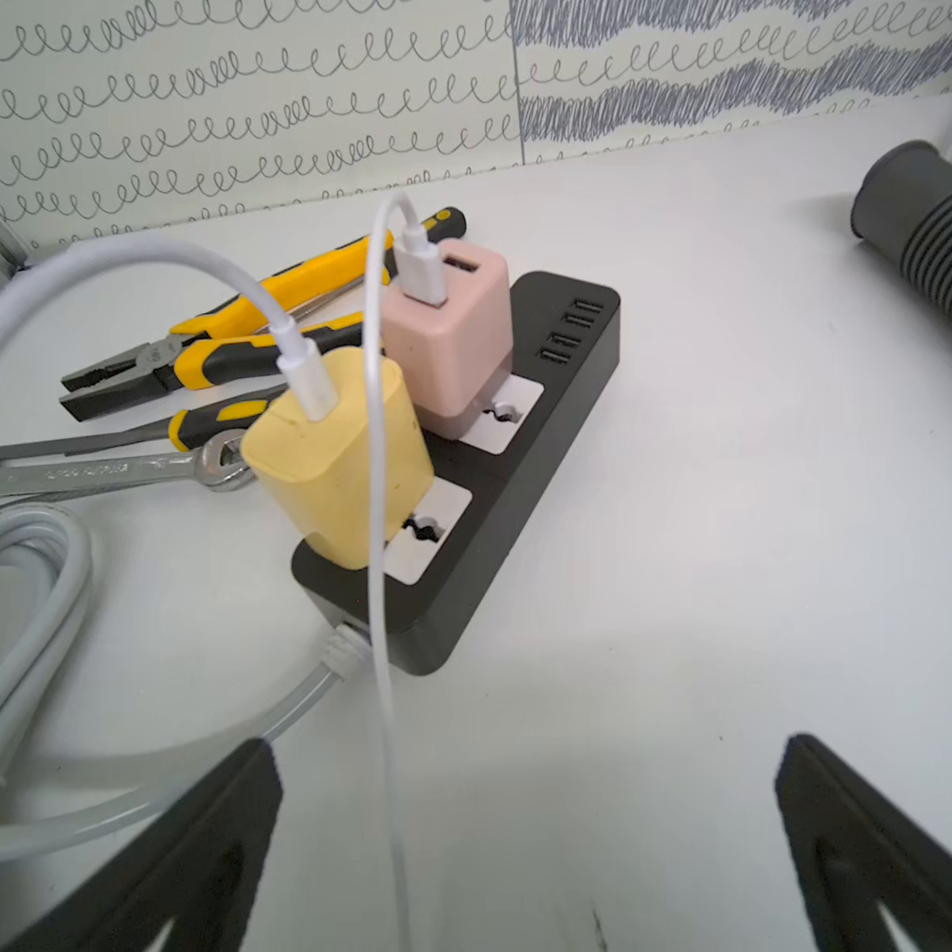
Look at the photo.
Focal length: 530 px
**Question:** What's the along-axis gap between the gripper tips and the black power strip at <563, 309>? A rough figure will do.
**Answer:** 16 centimetres

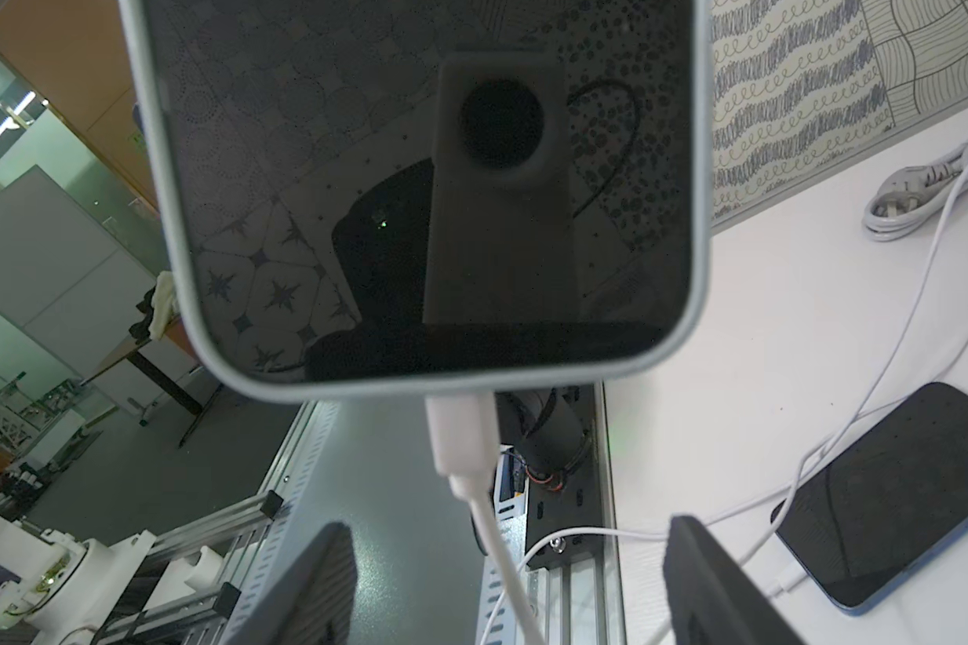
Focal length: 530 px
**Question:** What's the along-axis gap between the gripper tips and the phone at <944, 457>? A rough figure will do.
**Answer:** 17 centimetres

